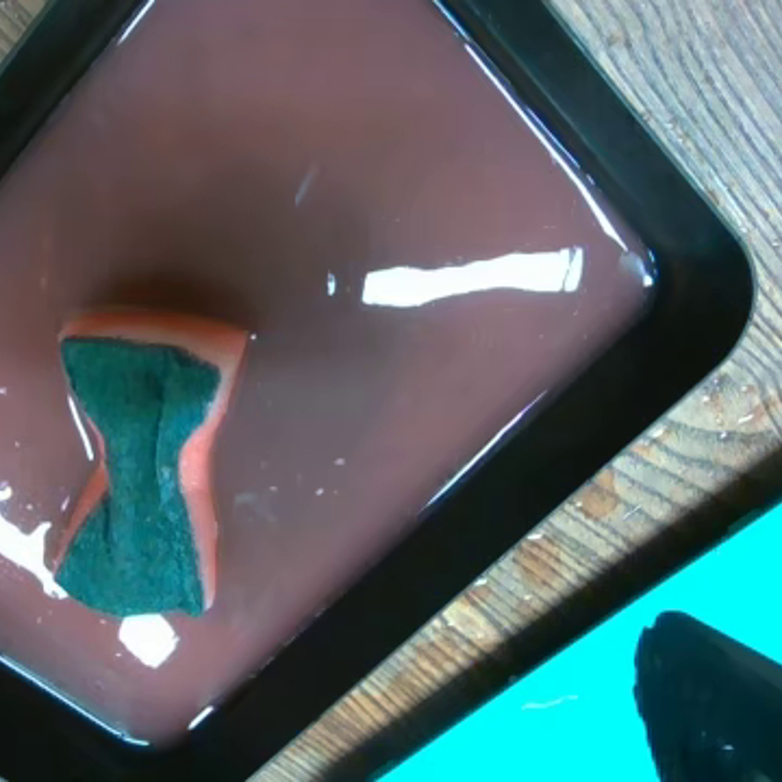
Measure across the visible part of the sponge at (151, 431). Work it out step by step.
Actual span ≈ 9.4 cm
Edges: (148, 614), (154, 314)
Span in the image = √((154 − 148)² + (614 − 314)²) = 300 px
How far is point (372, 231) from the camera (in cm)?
21.3
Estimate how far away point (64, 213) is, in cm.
20.5
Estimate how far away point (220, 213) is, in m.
0.208
